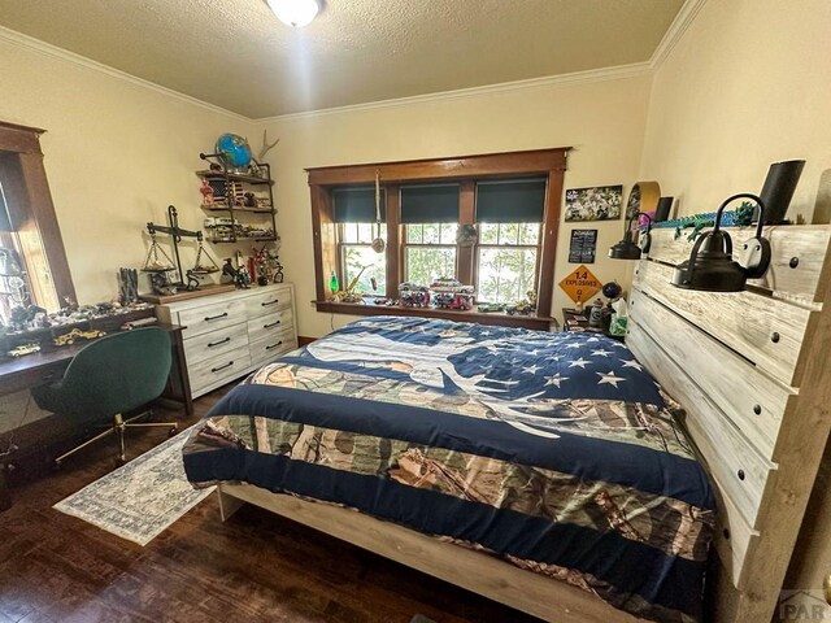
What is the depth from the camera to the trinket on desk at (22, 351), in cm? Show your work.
Opposite edges: (5, 354), (40, 346)
Actual size parallel to the image plane ≈ 20.9 cm
Size in pixels = √((40 - 5)² + (354 - 346)²) = 36 px
Focal length ≈ 330 px
Distance = focal length · actual size / size in pixels = 330 · 20.9 / 36 = 191.6 cm
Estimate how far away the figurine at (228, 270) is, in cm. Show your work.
Opposite edges: (229, 257), (229, 282)
Actual size parallel to the image plane ≈ 25.5 cm
Size in pixels = 282 - 257 = 25 px
Distance = focal length · actual size / size in pixels = 330 · 25.5 / 25 = 336.6 cm
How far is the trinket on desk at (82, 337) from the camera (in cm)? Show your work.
Opposite edges: (53, 343), (105, 332)
Actual size parallel to the image plane ≈ 34.7 cm
Size in pixels = √((105 - 53)² + (343 - 332)²) = 53 px
Distance = focal length · actual size / size in pixels = 330 · 34.7 / 53 = 216.1 cm
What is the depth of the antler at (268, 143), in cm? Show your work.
Opposite edges: (264, 129), (260, 161)
Actual size parallel to the image plane ≈ 35.4 cm
Size in pixels = √((264 - 260)² + (161 - 129)²) = 32 px
Distance = focal length · actual size / size in pixels = 330 · 35.4 / 32 = 365.1 cm
